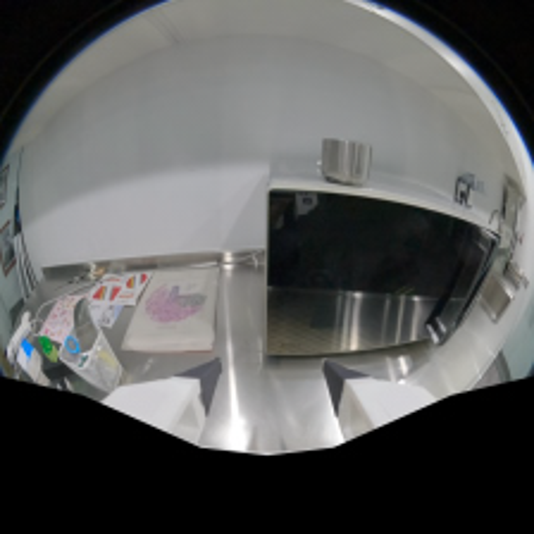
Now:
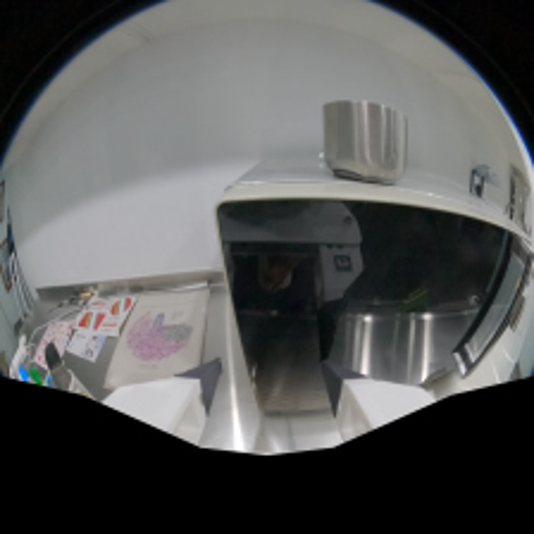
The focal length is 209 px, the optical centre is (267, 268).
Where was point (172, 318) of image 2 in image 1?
[187, 289]
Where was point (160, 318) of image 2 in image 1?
[176, 289]
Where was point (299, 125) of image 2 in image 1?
[303, 135]
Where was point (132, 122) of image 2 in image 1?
[161, 118]
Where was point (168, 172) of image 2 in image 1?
[192, 166]
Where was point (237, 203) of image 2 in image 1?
[280, 191]
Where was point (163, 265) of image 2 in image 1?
[178, 245]
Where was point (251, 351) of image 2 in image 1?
[273, 282]
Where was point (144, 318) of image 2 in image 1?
[160, 289]
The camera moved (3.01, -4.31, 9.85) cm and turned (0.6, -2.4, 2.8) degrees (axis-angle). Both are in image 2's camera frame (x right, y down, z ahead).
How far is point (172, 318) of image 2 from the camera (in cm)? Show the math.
Match in image 1: (187, 289)
Lens distortion: too large to triangulate
Depth: about 43.4 cm
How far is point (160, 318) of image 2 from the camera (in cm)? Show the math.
Match in image 1: (176, 289)
Lens distortion: too large to triangulate
Depth: about 43.3 cm
